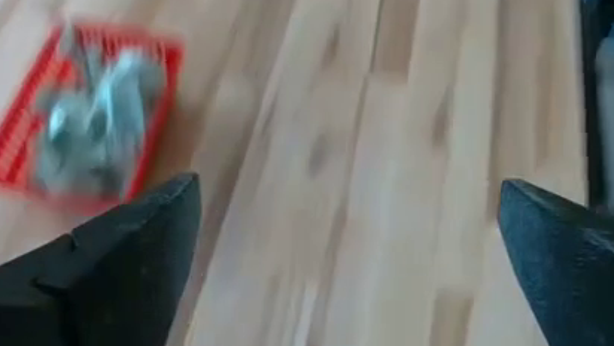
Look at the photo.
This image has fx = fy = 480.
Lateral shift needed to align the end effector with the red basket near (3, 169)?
Should be 243mm to the left.
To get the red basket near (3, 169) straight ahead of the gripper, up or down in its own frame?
Move the gripper down.
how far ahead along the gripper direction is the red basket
226mm more.
